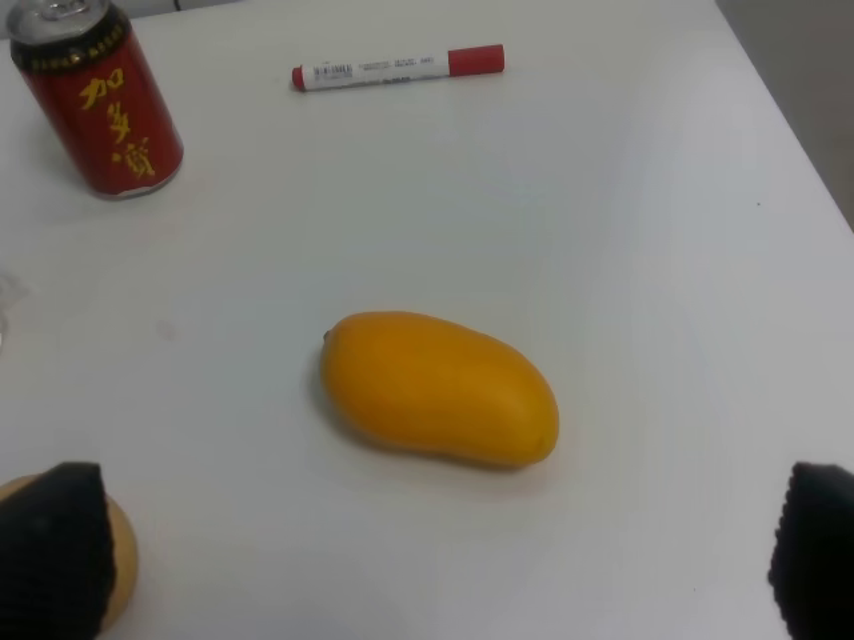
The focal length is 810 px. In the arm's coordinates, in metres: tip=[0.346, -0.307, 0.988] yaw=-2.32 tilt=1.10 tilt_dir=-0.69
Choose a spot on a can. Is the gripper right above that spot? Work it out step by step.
Can: at (78, 56)
Going straight down, the gripper lands: below the image
Error right in the image ≈ -0.186 m
Error up in the image ≈ 0.325 m
Image right, in the arm's axes = (cos(yaw), sin(yaw)) = (cos(-2.32), sin(-2.32)) = (-0.681, -0.732)
Image up, in the arm's axes = (-sin(yaw), cos(yaw)) = (0.732, -0.681)
Move = error right × image right + error up × image up = -0.186 × (-0.681, -0.732) + 0.325 × (0.732, -0.681) = (0.365, -0.085) m
Target = tip + move = (0.346, -0.307) + (0.365, -0.085) = (0.711, -0.392) m
Distance to move = √(0.365² + (-0.085)²) = 0.375 m
Lined up (within 0.02 m)? 0.375 ≥ 0.02, so no
